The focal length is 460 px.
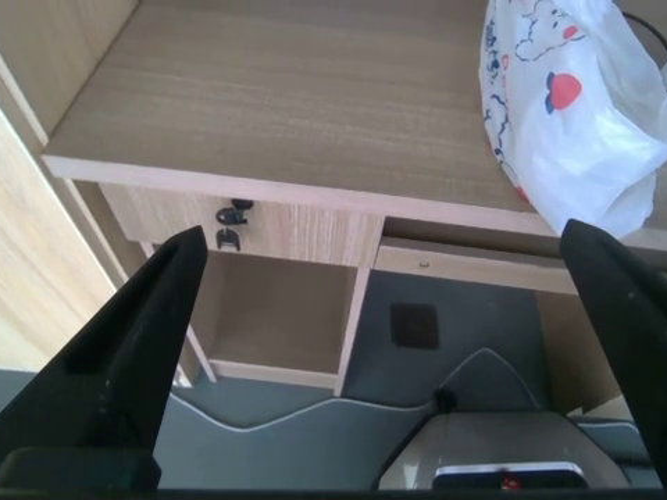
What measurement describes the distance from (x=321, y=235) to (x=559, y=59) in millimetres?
265

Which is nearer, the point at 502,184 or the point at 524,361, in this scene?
the point at 502,184

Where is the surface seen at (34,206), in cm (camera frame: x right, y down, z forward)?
(-30.4, -4.4, 47.0)

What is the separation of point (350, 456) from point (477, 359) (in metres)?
0.364

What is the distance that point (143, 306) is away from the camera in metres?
0.098

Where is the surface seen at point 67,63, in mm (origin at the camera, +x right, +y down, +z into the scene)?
(-249, -175, 434)

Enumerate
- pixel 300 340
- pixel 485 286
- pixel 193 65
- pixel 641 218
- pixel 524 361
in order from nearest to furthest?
pixel 641 218
pixel 193 65
pixel 300 340
pixel 524 361
pixel 485 286

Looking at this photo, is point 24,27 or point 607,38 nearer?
point 24,27

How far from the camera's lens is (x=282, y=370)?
2.959ft

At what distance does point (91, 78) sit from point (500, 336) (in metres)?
0.974

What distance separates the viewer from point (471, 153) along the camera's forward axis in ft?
1.469

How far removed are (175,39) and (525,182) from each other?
1.336 ft

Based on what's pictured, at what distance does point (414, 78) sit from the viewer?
0.513 m

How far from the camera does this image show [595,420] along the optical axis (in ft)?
3.118

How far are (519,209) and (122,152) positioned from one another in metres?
0.357

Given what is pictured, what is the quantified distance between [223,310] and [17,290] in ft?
1.286

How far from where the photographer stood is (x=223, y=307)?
96.1 centimetres

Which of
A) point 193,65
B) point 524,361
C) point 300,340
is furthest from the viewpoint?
point 524,361

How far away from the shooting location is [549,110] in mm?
336

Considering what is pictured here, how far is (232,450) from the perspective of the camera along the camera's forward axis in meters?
0.925

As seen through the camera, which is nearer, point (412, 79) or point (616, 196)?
point (616, 196)

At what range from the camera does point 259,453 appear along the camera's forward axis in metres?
0.924

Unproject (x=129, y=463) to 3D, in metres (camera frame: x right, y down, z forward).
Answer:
(-0.030, 0.032, 0.067)
